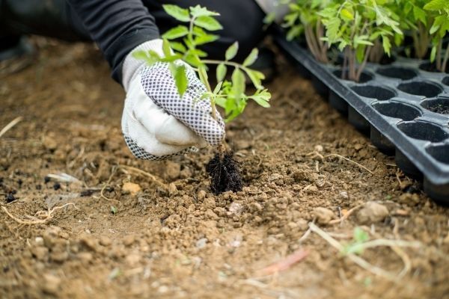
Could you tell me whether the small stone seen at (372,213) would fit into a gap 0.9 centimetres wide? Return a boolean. False
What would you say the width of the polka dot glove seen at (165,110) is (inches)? Looks like 4.0 inches.
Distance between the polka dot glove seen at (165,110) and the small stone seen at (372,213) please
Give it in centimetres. The distance is about 24.9 centimetres.
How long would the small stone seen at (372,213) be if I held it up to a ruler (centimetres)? close to 3.2 centimetres
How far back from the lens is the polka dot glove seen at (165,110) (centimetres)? Roughly 81.3 centimetres.
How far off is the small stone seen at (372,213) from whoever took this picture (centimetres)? Depth: 74.0 centimetres.
